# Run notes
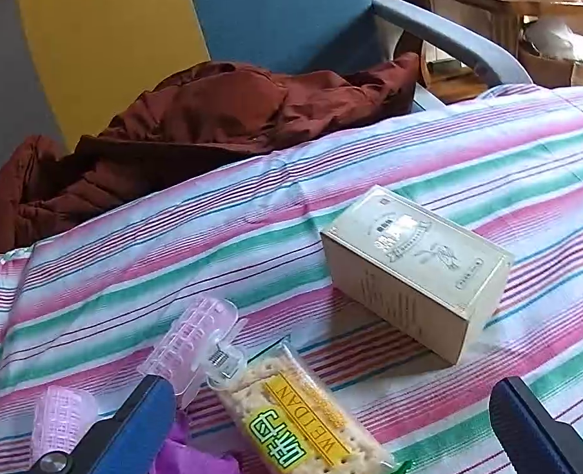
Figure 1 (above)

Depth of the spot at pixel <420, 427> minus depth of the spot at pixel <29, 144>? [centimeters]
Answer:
Approx. -32.3 cm
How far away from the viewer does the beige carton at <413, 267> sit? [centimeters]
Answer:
Approx. 19.5 cm
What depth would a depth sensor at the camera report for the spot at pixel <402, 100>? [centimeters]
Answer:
Approx. 52.4 cm
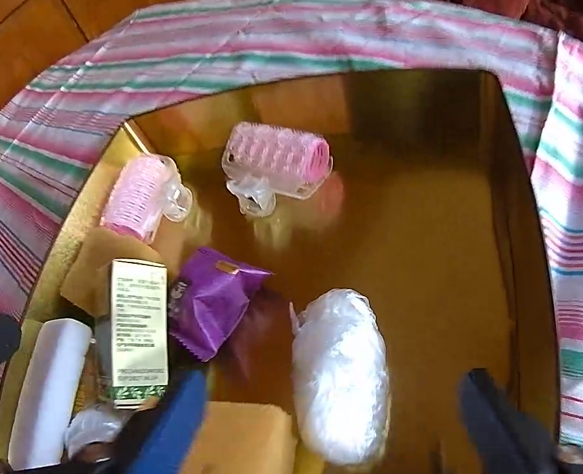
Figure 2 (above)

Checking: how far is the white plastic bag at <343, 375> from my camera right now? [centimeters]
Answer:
Approx. 14.4 cm
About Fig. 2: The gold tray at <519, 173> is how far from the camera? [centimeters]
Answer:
Approx. 16.1 cm
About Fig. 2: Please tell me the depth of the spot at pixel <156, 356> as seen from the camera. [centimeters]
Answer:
Approx. 18.6 cm
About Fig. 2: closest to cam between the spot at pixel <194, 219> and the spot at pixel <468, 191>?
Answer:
The spot at pixel <468, 191>
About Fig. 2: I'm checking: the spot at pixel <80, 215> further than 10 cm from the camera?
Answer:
Yes
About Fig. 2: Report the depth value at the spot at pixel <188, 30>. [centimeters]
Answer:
Approx. 49.9 cm
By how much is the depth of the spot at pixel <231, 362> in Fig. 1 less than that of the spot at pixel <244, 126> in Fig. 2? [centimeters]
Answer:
5.4 cm
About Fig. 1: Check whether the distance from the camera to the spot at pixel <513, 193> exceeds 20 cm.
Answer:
Yes
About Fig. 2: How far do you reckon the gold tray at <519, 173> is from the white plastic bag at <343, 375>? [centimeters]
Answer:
Approx. 12.1 cm
